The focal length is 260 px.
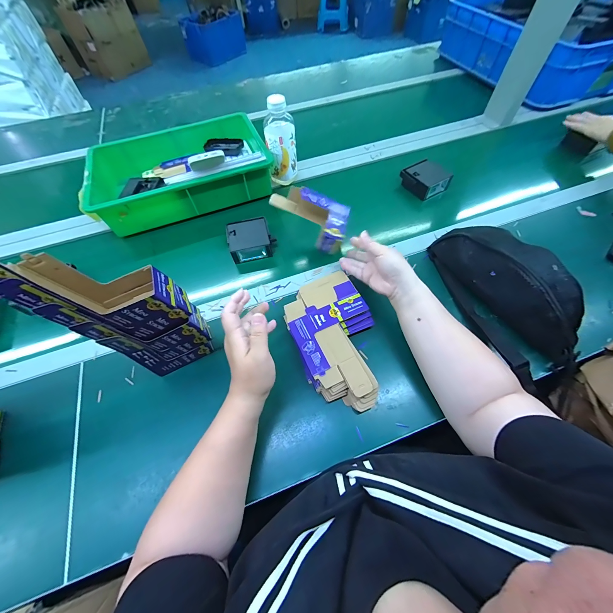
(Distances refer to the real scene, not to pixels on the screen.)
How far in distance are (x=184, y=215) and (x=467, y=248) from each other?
0.61 m

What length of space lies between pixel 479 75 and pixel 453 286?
970 millimetres

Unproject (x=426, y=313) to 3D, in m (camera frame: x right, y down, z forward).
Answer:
(0.184, 0.010, 0.398)

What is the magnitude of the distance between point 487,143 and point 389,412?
3.297ft

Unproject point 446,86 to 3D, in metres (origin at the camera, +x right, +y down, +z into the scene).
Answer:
(0.581, -0.913, 1.081)

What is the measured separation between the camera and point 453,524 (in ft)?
0.69

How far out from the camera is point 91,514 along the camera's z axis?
0.36 metres

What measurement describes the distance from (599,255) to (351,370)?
0.58 meters

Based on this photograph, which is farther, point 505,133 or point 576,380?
point 505,133

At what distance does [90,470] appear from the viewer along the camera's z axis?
0.38 meters

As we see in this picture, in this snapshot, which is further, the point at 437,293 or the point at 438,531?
the point at 437,293

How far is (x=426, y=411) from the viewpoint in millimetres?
396

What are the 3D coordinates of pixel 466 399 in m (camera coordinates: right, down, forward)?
(0.222, 0.128, 0.360)

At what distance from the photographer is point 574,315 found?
41.1 centimetres

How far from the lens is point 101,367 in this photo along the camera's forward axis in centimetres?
45.0

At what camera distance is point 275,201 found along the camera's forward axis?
1.768 ft

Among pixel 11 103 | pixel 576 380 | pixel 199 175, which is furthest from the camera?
pixel 11 103

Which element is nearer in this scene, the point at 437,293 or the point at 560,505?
the point at 560,505

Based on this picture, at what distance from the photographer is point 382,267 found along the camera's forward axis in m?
0.42

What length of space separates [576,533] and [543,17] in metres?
1.03

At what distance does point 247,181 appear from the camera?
0.61m

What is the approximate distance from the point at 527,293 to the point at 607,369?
133mm

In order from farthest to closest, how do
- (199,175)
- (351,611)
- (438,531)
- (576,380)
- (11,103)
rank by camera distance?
(11,103) → (199,175) → (576,380) → (438,531) → (351,611)
